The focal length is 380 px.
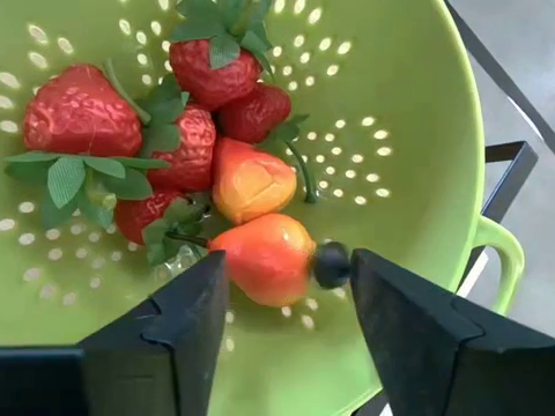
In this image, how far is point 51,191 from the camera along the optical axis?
9.4 cm

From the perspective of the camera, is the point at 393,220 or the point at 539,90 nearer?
the point at 393,220

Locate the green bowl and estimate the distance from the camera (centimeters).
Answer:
(415, 173), 13.5 centimeters

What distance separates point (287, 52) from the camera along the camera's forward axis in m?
0.146

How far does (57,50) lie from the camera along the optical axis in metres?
0.110

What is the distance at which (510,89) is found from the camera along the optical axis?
160.3 centimetres

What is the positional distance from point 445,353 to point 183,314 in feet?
0.149

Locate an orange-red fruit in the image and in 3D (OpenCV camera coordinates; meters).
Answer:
[264,257], at (-0.004, 0.016, 0.121)

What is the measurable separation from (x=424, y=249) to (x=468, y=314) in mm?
62

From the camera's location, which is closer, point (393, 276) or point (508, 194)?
point (393, 276)

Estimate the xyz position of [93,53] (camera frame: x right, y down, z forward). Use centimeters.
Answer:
(-6.0, -5.0, 12.0)

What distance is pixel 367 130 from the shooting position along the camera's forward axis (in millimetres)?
147

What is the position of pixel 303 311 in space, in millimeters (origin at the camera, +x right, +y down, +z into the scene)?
(9, 38, 141)

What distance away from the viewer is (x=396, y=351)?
0.080m

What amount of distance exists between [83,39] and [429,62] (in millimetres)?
109

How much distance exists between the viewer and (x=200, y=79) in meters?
0.121

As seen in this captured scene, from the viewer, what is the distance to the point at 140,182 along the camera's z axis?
0.368ft
